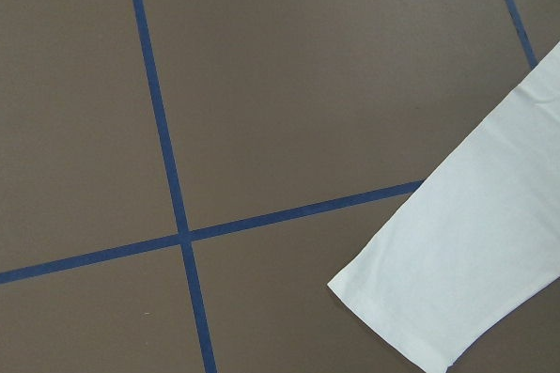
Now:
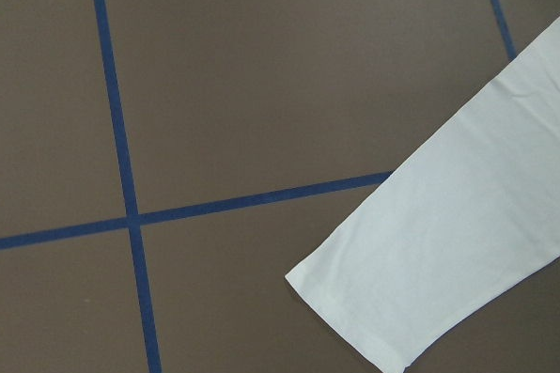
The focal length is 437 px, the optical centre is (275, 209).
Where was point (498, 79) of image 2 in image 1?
[520, 87]
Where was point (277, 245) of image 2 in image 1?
[319, 255]
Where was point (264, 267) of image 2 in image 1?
[307, 276]
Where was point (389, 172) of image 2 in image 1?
[420, 181]
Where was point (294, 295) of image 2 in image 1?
[337, 302]
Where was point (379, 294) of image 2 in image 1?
[418, 298]
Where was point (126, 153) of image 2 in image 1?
[174, 175]
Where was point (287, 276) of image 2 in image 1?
[329, 284]
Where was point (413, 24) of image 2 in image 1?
[436, 40]
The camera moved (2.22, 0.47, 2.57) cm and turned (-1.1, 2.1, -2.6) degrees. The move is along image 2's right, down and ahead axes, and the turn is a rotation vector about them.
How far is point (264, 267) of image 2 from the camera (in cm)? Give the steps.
In image 1: (307, 276)
Lens distortion: small
Corrected for the turn = (307, 276) rotated by (1.1, -2.1, 2.6) degrees = (288, 268)
Disparity in x = 288 − 264 = 24 px
Pixels from centre = 288 − 275 = 13 px
Depth = (focal length × move right − pixels from centre × move ahead) ÷ disparity = (437 × 2.22 − 13 × 2.57) ÷ 24 = (970.14 − 33.41) ÷ 24 = 936.73 ÷ 24 = 39.0 cm
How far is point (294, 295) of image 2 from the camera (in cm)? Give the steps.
In image 1: (337, 302)
Lens distortion: small
Corrected for the turn = (337, 302) rotated by (1.1, -2.1, 2.6) degrees = (316, 295)
Disparity in x = 316 − 294 = 22 px
Pixels from centre = 316 − 275 = 41 px
Depth = (focal length × move right − pixels from centre × move ahead) ÷ disparity = (437 × 2.22 − 41 × 2.57) ÷ 22 = (970.14 − 105.37) ÷ 22 = 864.77 ÷ 22 = 39.3 cm
